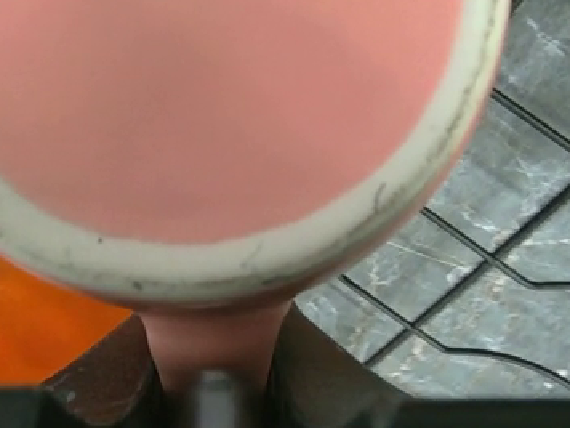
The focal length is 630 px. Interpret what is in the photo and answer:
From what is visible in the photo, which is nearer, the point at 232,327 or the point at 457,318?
the point at 232,327

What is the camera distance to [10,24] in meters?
0.061

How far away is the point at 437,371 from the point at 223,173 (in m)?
0.184

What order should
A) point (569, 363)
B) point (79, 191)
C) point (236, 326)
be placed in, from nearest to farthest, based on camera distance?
point (79, 191) → point (236, 326) → point (569, 363)

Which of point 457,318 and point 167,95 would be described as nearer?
point 167,95

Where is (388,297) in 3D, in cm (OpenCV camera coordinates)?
(3.4, 2.8, 21.6)

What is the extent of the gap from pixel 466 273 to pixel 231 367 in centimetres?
12.8

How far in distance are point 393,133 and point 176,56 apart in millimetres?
23

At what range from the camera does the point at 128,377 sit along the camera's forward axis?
0.080 m

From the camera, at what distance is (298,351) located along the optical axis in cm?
9.2

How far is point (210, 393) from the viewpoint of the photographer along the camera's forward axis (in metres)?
0.088

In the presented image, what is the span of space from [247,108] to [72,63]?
0.018 meters

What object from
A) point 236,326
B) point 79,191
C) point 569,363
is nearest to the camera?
point 79,191

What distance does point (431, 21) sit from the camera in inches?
2.51

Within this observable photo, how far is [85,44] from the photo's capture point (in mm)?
62

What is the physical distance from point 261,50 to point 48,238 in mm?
28

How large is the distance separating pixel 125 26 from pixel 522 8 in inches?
4.63

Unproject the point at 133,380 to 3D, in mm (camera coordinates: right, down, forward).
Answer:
(-19, 21, 80)

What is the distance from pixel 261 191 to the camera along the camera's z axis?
0.200ft

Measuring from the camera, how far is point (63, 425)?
4.0 cm

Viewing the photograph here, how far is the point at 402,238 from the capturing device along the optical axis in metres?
0.201

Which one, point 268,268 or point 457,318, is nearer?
point 268,268

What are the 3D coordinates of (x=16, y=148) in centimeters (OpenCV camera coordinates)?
(-2.7, -0.6, 6.0)
